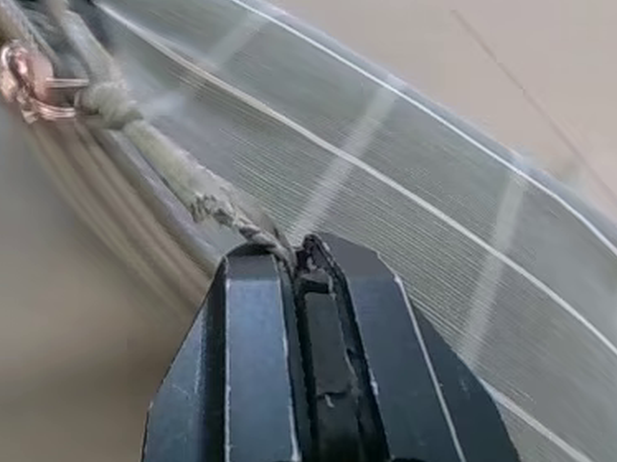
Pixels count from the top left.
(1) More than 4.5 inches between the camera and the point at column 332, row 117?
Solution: yes
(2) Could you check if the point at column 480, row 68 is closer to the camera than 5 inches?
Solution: no
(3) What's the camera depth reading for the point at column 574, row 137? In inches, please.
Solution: about 10.8 inches
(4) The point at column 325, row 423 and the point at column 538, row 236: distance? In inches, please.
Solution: about 4.7 inches
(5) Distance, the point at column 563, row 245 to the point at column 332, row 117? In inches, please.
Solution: about 2.6 inches
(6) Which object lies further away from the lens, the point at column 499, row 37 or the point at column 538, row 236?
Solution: the point at column 499, row 37
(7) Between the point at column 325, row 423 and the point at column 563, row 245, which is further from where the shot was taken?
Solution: the point at column 563, row 245
